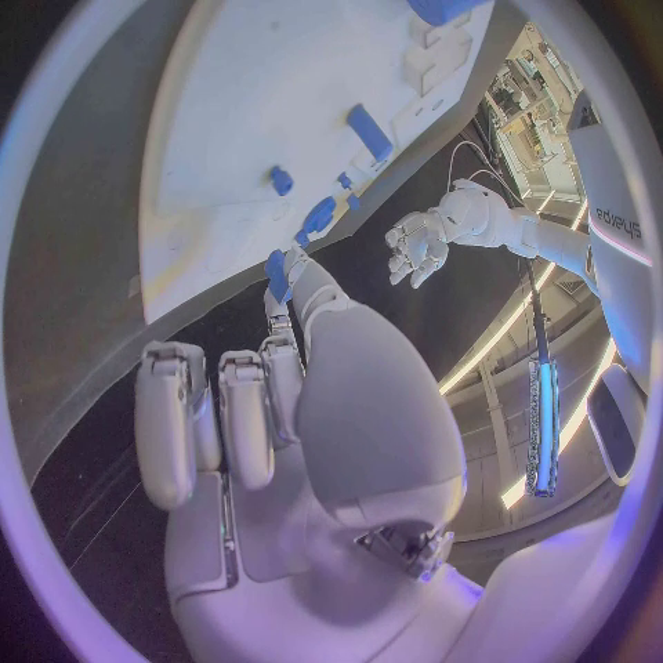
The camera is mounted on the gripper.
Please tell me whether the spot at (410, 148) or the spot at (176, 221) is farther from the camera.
the spot at (410, 148)
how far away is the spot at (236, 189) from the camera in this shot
9.7 cm
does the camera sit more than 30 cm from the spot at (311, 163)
no
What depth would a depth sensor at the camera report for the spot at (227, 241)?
15.3 cm
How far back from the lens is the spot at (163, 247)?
9.1 cm
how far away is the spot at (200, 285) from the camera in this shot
17.4 cm
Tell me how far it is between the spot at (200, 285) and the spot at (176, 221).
10.0 cm
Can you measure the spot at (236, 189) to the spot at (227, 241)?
6.7 cm
